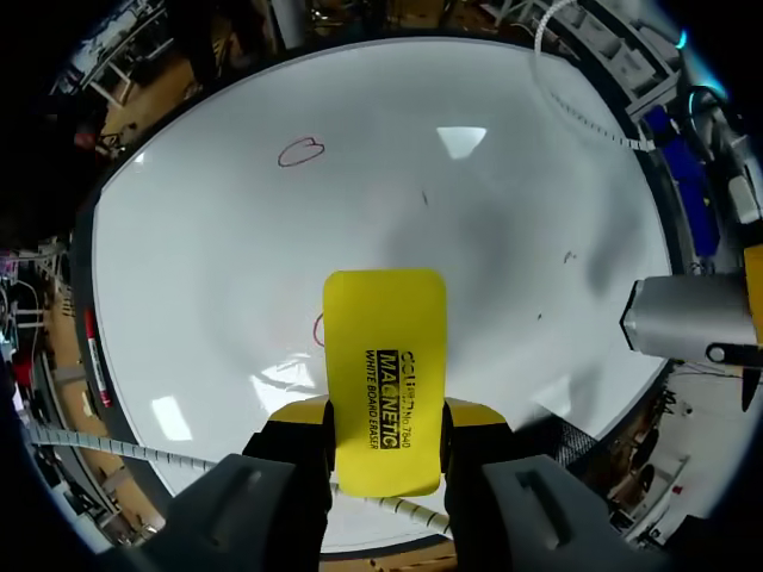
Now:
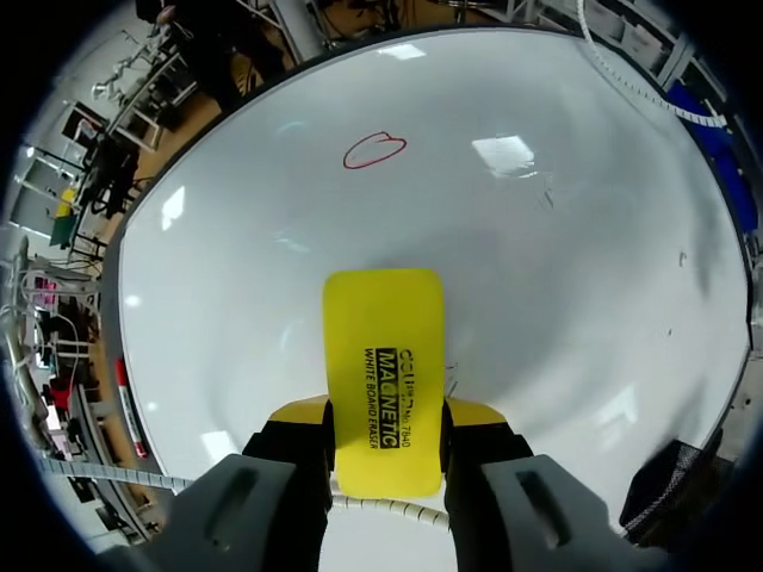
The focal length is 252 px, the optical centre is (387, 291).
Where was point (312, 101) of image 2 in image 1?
[265, 104]
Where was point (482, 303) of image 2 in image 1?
[353, 269]
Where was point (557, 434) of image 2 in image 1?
hidden
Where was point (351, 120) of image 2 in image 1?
[288, 127]
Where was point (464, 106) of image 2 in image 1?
[377, 120]
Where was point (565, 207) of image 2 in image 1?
[436, 206]
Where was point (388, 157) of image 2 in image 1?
[307, 161]
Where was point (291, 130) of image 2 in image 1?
[245, 129]
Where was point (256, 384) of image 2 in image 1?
[205, 319]
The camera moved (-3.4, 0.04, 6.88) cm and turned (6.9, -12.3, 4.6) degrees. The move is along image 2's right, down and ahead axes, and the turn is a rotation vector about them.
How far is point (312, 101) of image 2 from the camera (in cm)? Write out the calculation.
Same point in image 1: (265, 104)
Lens distortion: too large to triangulate
Depth by eye ≈ 16.5 cm
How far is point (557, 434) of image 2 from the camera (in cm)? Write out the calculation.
Same point in image 1: hidden, so can't triangulate
Depth by eye ≈ 10.4 cm
